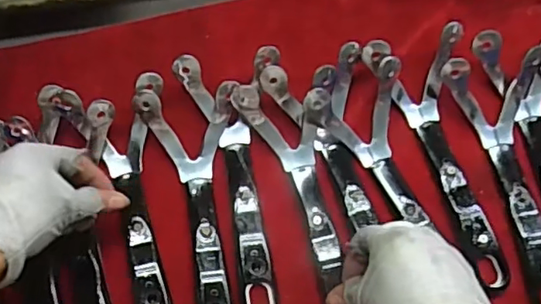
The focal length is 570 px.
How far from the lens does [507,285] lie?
18.92 inches

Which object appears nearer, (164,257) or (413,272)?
(413,272)

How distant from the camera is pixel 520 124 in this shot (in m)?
0.527

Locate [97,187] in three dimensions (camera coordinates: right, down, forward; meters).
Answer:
(-0.131, 0.027, 0.417)

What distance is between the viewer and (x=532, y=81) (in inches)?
21.28

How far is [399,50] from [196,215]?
23.3 centimetres

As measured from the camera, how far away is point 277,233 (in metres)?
0.466

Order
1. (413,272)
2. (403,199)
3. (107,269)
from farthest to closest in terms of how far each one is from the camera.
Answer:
(403,199) > (107,269) > (413,272)

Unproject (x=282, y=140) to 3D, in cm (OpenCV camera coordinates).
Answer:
(0.8, -0.9, 49.6)

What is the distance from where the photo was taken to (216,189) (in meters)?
0.479

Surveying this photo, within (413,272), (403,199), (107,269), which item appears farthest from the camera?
(403,199)

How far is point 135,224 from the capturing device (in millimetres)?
456

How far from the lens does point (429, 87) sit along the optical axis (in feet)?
1.733

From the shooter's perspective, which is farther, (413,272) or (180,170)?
(180,170)

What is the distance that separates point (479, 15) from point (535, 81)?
0.077 metres

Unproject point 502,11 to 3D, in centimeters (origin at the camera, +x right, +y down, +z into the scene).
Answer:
(20.3, -12.3, 55.0)

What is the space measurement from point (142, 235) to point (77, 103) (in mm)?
121

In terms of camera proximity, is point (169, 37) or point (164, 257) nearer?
point (164, 257)

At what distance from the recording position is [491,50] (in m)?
0.523

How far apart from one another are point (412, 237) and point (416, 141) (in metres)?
0.141

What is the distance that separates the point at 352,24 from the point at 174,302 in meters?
0.293

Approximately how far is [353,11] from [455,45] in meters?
0.093

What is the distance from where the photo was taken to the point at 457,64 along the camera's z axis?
0.511 m
